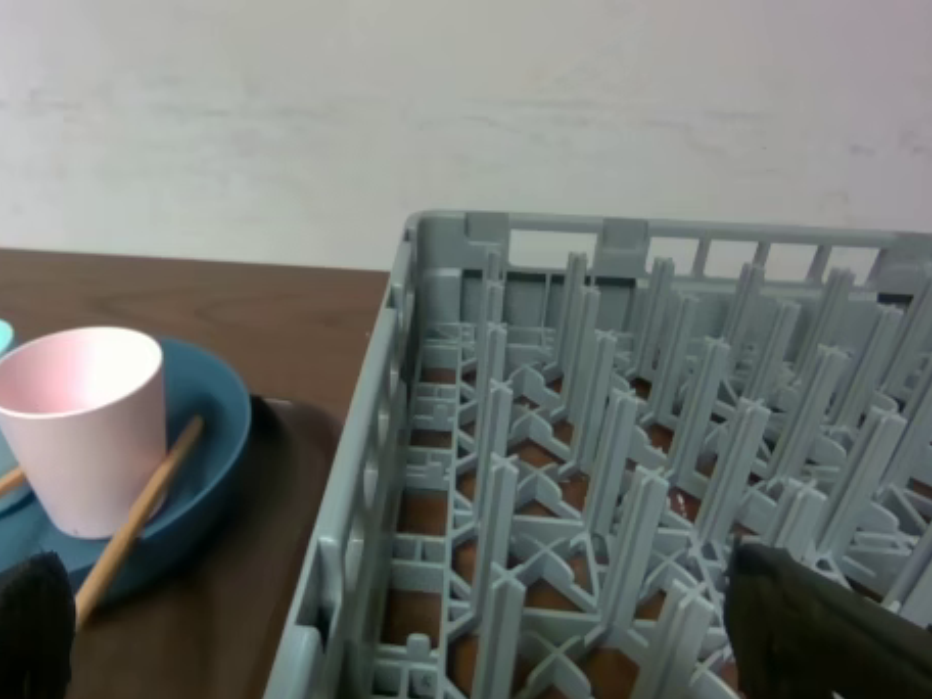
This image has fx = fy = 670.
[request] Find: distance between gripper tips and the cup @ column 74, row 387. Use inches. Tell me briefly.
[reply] Right now, the cup @ column 74, row 387 is 10.8 in from the gripper tips.
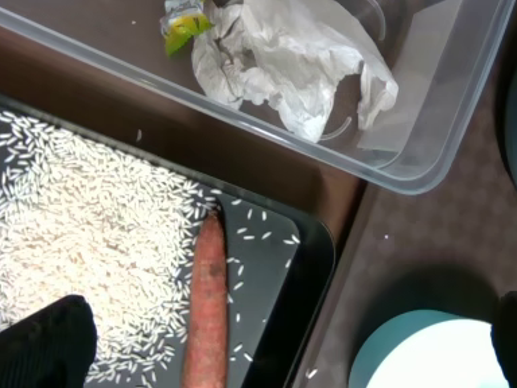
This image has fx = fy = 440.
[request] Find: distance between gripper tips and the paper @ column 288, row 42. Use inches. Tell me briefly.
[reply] Right now, the paper @ column 288, row 42 is 5.9 in from the gripper tips.
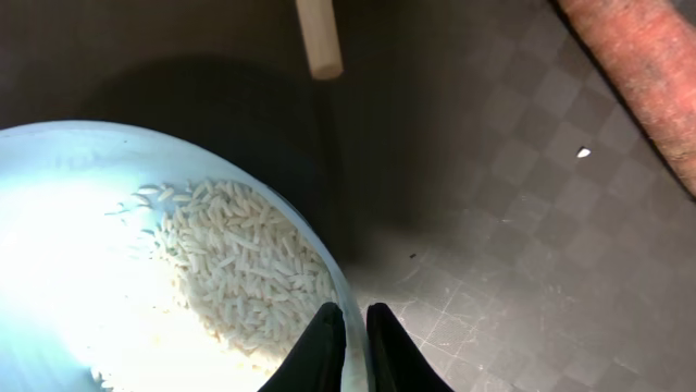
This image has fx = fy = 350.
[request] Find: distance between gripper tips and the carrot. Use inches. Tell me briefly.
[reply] Right now, the carrot is 4.2 in from the gripper tips.
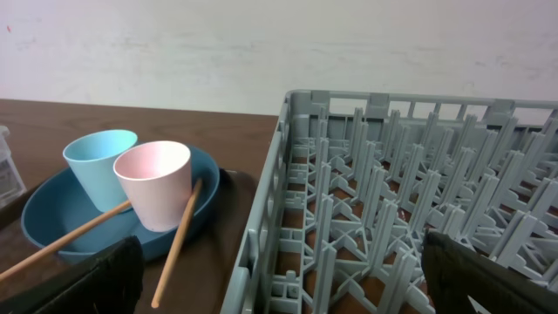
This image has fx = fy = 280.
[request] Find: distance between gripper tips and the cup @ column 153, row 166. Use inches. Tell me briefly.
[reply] Right now, the cup @ column 153, row 166 is 10.8 in from the gripper tips.
